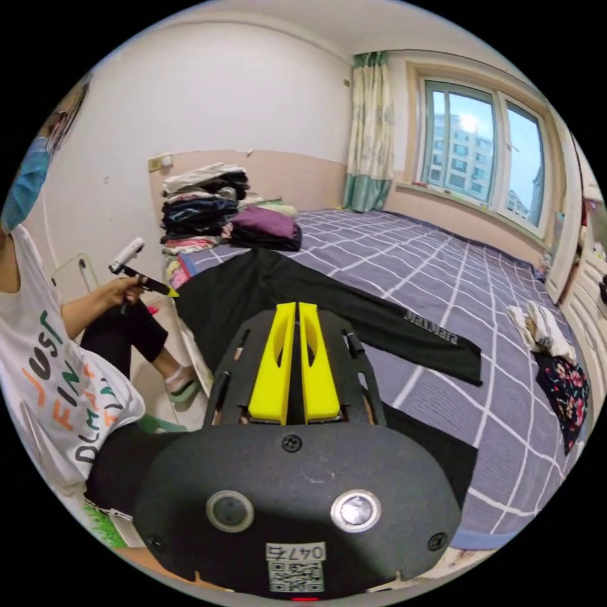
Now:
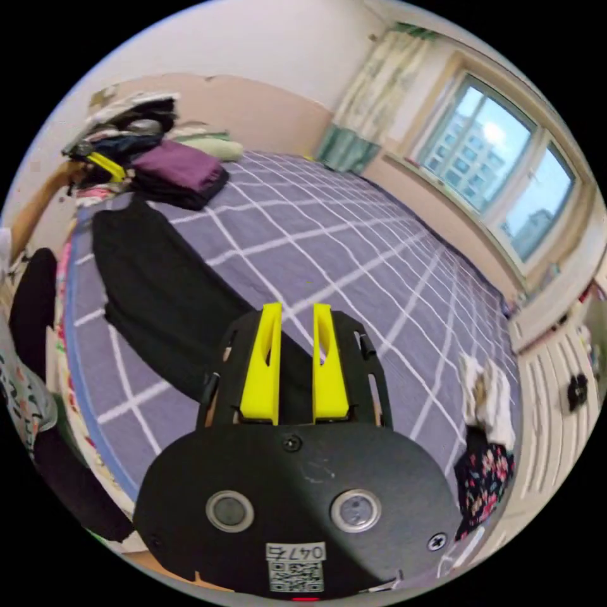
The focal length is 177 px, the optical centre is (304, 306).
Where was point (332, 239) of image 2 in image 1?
[390, 256]
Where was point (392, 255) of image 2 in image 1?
[432, 258]
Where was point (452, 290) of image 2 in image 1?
[486, 272]
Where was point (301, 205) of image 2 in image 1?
[358, 240]
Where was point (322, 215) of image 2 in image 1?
[374, 244]
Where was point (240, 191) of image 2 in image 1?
[314, 237]
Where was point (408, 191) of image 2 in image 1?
[424, 209]
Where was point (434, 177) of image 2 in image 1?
[440, 189]
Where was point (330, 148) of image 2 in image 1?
[353, 195]
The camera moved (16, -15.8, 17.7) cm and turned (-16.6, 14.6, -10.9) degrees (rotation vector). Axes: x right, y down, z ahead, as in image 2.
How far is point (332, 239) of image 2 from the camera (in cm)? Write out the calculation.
Match in image 1: (390, 256)
Lens distortion: too large to triangulate
Estimated depth: about 52.8 cm
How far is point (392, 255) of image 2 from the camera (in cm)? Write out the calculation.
Match in image 1: (432, 258)
Lens distortion: too large to triangulate
Estimated depth: about 64.6 cm
